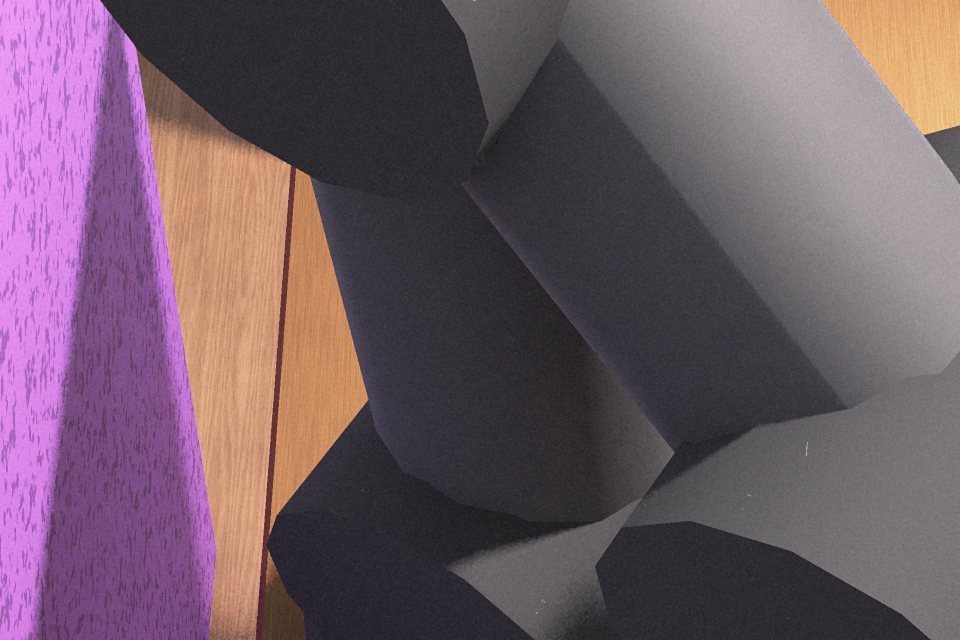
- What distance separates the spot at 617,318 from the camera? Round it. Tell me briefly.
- Maybe 51 centimetres.
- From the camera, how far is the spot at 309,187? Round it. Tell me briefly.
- The camera is 87 centimetres from the spot at 309,187.
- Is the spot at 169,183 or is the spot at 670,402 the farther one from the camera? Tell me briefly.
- The spot at 169,183 sits farther back.
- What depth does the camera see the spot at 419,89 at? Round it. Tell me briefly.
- About 48 centimetres from the camera.
